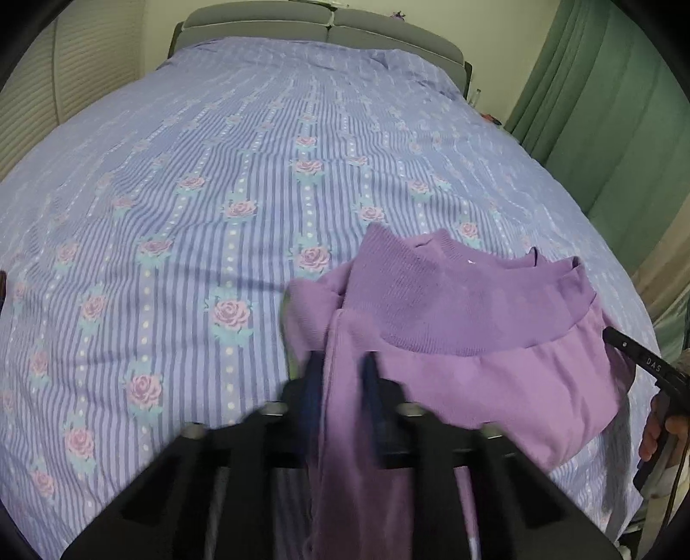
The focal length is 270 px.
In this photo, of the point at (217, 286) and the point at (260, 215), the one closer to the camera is the point at (217, 286).
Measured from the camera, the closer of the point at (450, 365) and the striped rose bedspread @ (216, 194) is the point at (450, 365).
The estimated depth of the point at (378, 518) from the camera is 8.0 centimetres.
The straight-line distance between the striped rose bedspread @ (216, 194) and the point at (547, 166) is 197.0 centimetres.
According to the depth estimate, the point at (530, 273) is 20.9 centimetres from the camera.
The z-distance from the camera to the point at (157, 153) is 20.5 centimetres.
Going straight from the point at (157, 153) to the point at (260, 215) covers 17.2 centimetres.
